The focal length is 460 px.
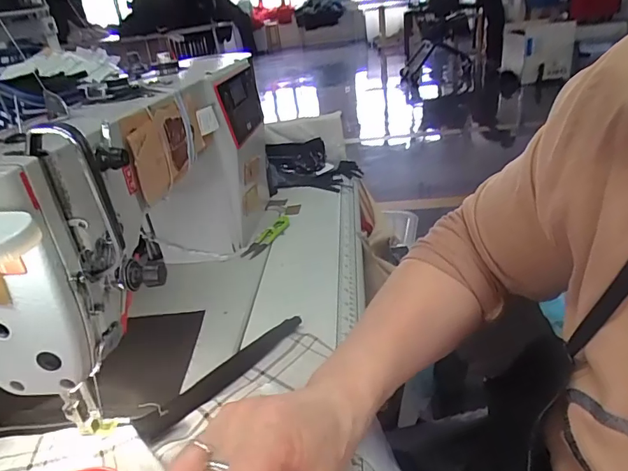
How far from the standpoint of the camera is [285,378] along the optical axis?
394 mm

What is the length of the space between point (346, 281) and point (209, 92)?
0.837 ft

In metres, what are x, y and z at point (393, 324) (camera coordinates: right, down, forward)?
(0.057, 0.064, 0.332)

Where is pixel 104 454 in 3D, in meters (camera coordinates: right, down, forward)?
(-0.152, 0.159, 0.337)

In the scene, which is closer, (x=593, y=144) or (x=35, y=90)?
(x=593, y=144)

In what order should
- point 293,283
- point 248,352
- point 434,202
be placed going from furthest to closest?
point 434,202 → point 293,283 → point 248,352

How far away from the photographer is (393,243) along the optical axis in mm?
845

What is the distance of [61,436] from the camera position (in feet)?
1.17

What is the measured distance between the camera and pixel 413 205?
2.54 meters

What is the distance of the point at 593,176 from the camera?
0.794 ft

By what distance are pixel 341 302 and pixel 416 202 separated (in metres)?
2.16

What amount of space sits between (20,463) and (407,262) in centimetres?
33.1

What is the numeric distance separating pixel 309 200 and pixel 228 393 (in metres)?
0.41

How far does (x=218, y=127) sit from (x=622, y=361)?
1.359ft

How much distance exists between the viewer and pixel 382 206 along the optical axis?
257.9cm

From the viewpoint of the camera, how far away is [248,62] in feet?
2.10

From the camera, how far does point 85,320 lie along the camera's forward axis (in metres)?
0.30

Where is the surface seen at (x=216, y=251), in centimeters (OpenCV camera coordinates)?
(-12.3, 2.0, 58.5)

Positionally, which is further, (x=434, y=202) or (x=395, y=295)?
(x=434, y=202)

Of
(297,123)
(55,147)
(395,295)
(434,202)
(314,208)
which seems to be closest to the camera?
(55,147)

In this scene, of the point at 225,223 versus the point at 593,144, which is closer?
the point at 593,144

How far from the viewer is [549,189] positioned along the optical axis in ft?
0.88
